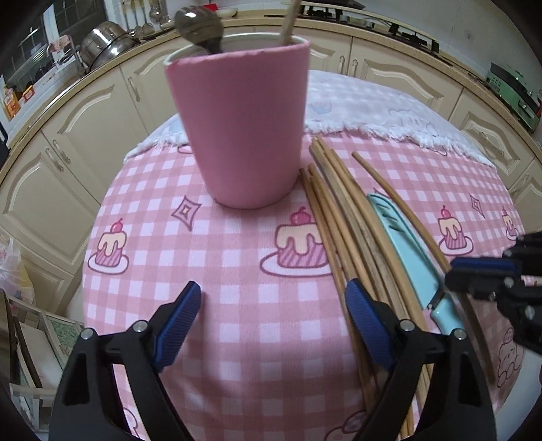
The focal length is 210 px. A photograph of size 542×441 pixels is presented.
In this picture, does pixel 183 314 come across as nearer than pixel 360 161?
Yes

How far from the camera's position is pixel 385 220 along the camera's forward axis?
0.14 meters

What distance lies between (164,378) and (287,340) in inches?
3.31

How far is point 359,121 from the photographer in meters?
0.20

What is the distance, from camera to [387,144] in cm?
19.1

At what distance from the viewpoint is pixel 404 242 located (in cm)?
13.1

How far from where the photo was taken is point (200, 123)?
9.1 centimetres

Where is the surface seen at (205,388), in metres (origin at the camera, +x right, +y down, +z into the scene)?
(-0.041, 0.096, 0.092)

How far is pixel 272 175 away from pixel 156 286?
0.356ft

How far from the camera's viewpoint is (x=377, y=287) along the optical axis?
0.386 ft

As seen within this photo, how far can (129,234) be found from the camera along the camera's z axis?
0.14m

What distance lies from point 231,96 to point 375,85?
33.6cm

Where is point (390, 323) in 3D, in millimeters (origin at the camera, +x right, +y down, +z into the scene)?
(50, 40, 71)

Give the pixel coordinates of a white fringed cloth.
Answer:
(389, 115)

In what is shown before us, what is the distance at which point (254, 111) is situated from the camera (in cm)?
8.6

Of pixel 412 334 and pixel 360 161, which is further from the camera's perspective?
pixel 360 161

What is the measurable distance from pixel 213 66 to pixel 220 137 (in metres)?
0.04

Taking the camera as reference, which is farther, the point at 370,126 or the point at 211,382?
the point at 370,126

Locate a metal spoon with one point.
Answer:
[200, 29]
